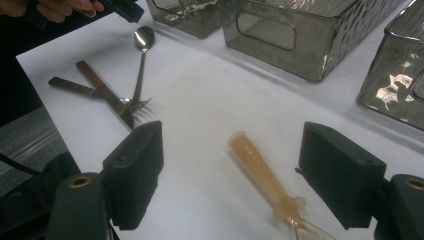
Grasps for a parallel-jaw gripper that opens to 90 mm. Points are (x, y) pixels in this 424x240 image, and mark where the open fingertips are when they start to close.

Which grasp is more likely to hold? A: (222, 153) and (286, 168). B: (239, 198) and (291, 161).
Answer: B

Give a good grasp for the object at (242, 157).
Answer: [[245, 187], [280, 164]]

